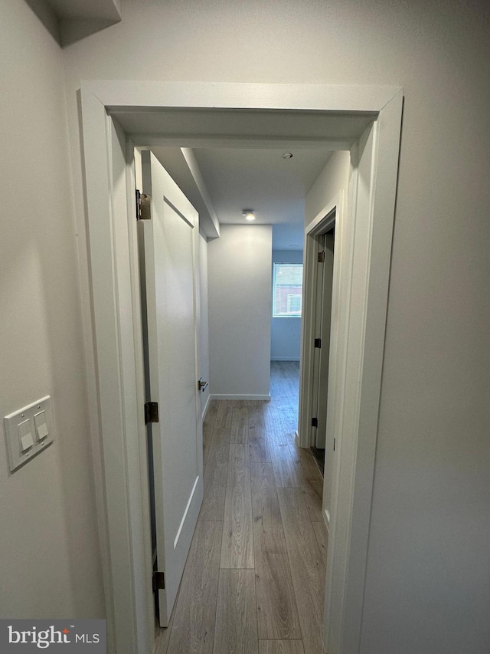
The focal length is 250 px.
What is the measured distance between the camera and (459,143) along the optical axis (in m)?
0.76

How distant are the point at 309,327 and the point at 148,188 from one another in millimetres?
1884

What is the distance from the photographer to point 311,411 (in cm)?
254

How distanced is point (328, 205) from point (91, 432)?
179 cm

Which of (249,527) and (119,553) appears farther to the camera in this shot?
(249,527)

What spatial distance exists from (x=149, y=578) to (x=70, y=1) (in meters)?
1.94

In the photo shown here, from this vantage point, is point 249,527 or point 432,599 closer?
point 432,599

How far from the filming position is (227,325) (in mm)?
3545

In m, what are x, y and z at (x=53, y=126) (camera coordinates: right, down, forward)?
(-0.54, -0.57, 0.70)

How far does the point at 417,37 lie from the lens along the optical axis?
28.5 inches

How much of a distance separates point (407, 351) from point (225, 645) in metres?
1.50

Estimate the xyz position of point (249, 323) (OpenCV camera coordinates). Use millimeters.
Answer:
(60, -44, 3535)

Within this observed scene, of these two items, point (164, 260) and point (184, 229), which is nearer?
point (164, 260)

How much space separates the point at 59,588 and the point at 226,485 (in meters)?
1.47

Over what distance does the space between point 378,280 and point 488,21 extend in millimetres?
787

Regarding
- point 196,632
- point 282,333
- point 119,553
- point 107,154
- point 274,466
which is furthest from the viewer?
point 282,333

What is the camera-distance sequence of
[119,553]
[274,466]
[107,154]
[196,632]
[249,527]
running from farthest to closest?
[274,466] > [249,527] > [196,632] > [119,553] > [107,154]

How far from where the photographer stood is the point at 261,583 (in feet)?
4.40

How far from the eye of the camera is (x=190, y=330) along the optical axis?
59.2 inches

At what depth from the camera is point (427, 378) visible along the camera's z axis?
33.3 inches

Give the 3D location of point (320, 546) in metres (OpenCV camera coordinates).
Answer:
(0.47, 1.37, 1.54)

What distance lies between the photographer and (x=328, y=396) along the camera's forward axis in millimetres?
1720

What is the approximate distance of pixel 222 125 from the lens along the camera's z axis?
0.78 m
